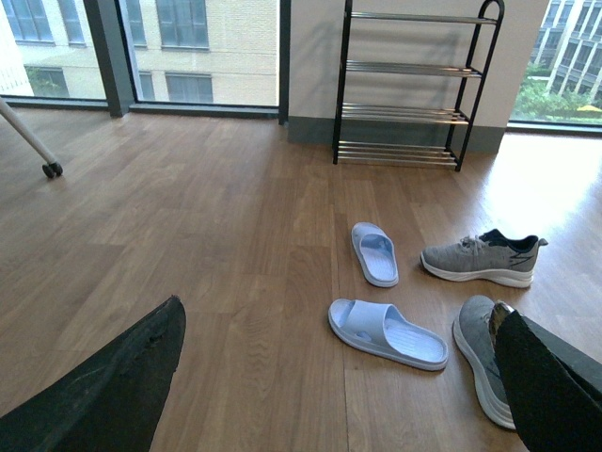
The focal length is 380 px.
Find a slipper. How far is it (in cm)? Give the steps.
Position in the image: (374, 329)
Edges: (329, 313), (446, 349)
Size in the image = √((446 - 329)² + (349 - 313)²) = 122 px
Actual size ≈ 22.9 cm
Distance = focal length × actual size / size in the image = 380 × 22.9 / 122 = 71.3 cm
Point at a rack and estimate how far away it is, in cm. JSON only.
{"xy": [352, 151], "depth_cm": 162.2}
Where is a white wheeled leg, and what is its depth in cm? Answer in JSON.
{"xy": [53, 169], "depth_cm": 130.1}
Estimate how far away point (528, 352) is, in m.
0.084
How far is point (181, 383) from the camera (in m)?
0.635
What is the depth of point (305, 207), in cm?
116.1
